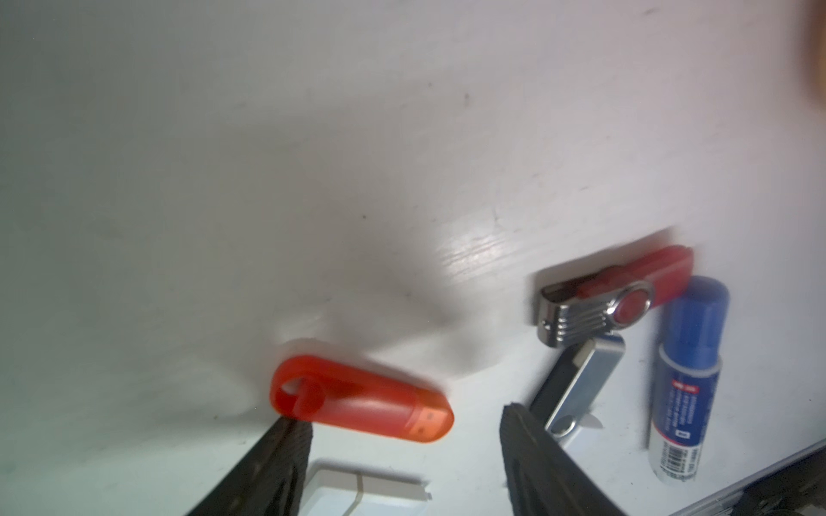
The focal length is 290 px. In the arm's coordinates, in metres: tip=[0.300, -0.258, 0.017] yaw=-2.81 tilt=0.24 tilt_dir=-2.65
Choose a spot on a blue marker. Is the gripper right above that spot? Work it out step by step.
Blue marker: pixel (688, 370)
Where the gripper would land: (410, 416)
Error right in the picture ≈ 0.113 m
Error up in the picture ≈ -0.002 m
Picture right, in the arm's axes = (cos(yaw), sin(yaw)) = (cos(-2.81), sin(-2.81)) = (-0.946, -0.326)
Picture up, in the arm's axes = (-sin(yaw), cos(yaw)) = (0.326, -0.946)
Move = error right × picture right + error up × picture up = 0.113 × (-0.946, -0.326) + (-0.002) × (0.326, -0.946) = (-0.108, -0.035) m
New position = tip + move = (0.300, -0.258) + (-0.108, -0.035) = (0.192, -0.293) m
Distance to move = √((-0.108)² + (-0.035)²) = 0.114 m
Lined up (within 0.02 m)? 0.114 ≥ 0.02, so no
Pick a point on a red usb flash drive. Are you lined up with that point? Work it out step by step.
Red usb flash drive: pixel (357, 398)
Where the gripper would land: (410, 416)
Error right in the picture ≈ -0.017 m
Error up in the picture ≈ 0.012 m
Picture right, in the arm's axes = (cos(yaw), sin(yaw)) = (cos(-2.81), sin(-2.81)) = (-0.946, -0.326)
Picture up, in the arm's axes = (-sin(yaw), cos(yaw)) = (0.326, -0.946)
Move = error right × picture right + error up × picture up = -0.017 × (-0.946, -0.326) + 0.012 × (0.326, -0.946) = (0.020, -0.006) m
New position = tip + move = (0.300, -0.258) + (0.020, -0.006) = (0.320, -0.264) m
Distance to move = √(0.020² + (-0.006)²) = 0.021 m
Lined up (within 0.02 m)? 0.021 ≥ 0.02, so no
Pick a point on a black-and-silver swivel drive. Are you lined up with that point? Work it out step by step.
Black-and-silver swivel drive: pixel (576, 389)
Where the gripper would land: (410, 416)
Error right in the picture ≈ 0.064 m
Error up in the picture ≈ -0.003 m
Picture right, in the arm's axes = (cos(yaw), sin(yaw)) = (cos(-2.81), sin(-2.81)) = (-0.946, -0.326)
Picture up, in the arm's axes = (-sin(yaw), cos(yaw)) = (0.326, -0.946)
Move = error right × picture right + error up × picture up = 0.064 × (-0.946, -0.326) + (-0.003) × (0.326, -0.946) = (-0.062, -0.018) m
New position = tip + move = (0.300, -0.258) + (-0.062, -0.018) = (0.238, -0.276) m
Distance to move = √((-0.062)² + (-0.018)²) = 0.065 m
Lined up (within 0.02 m)? 0.065 ≥ 0.02, so no
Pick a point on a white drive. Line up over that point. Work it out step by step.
White drive: pixel (366, 495)
Where the gripper would land: (410, 416)
Error right in the picture ≈ -0.018 m
Error up in the picture ≈ -0.043 m
Picture right, in the arm's axes = (cos(yaw), sin(yaw)) = (cos(-2.81), sin(-2.81)) = (-0.946, -0.326)
Picture up, in the arm's axes = (-sin(yaw), cos(yaw)) = (0.326, -0.946)
Move = error right × picture right + error up × picture up = -0.018 × (-0.946, -0.326) + (-0.043) × (0.326, -0.946) = (0.003, 0.047) m
New position = tip + move = (0.300, -0.258) + (0.003, 0.047) = (0.303, -0.211) m
Distance to move = √(0.003² + 0.047²) = 0.047 m
Lined up to begin with (within 0.02 m)? 0.047 ≥ 0.02, so no
